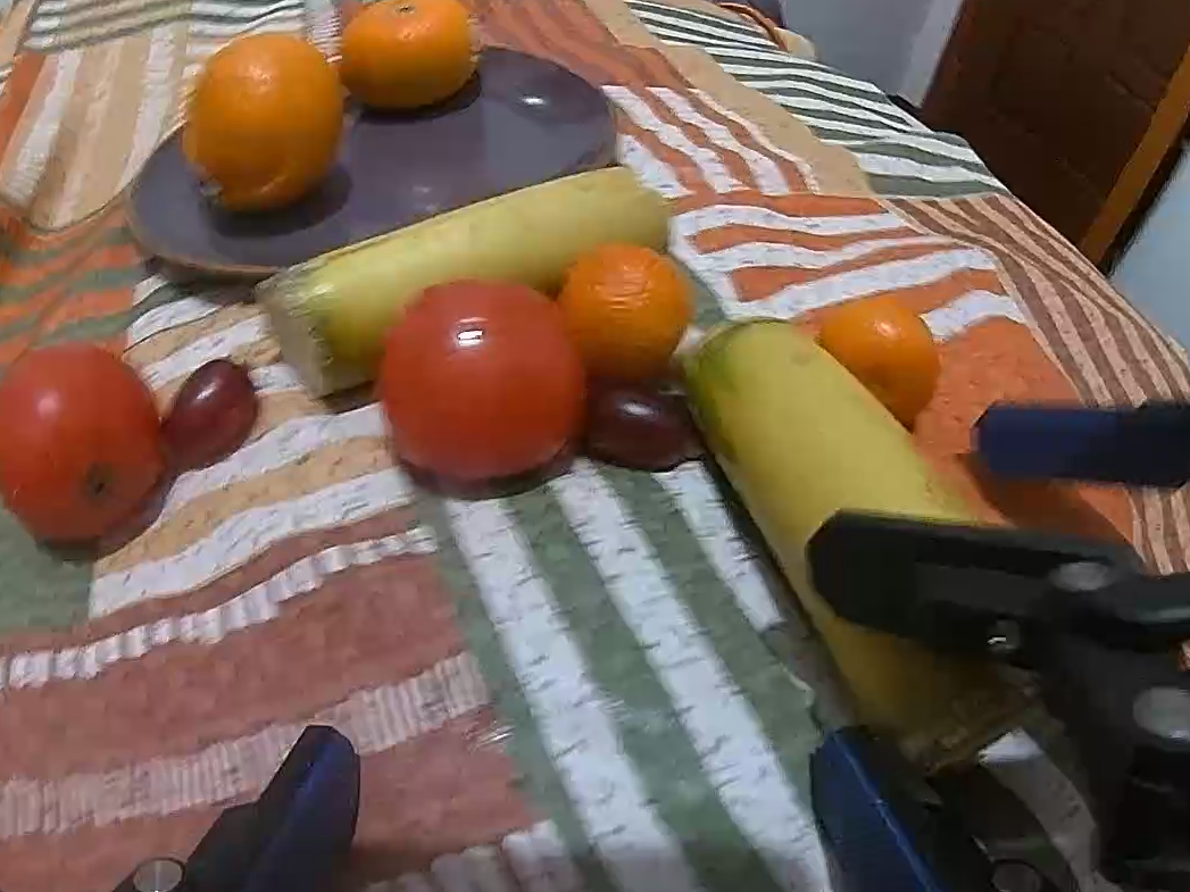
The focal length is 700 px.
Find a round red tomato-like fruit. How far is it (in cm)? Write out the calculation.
Position in the image: (483, 383)
Endpoints: (382, 404), (579, 355)
Apparent span = √((579 − 382)² + (404 − 355)²) = 203 px
True span ≈ 4.3 cm
Depth = focal length × true span ÷ apparent span = 700 × 4.3 ÷ 203 = 14.8 cm
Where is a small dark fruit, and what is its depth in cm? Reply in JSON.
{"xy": [211, 414], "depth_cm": 15.1}
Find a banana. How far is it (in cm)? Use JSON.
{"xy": [332, 307], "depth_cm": 14.9}
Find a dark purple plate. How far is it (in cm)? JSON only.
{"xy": [527, 122], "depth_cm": 24.8}
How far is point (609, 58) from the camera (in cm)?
30.4
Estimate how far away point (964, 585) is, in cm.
8.4
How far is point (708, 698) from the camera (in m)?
0.126
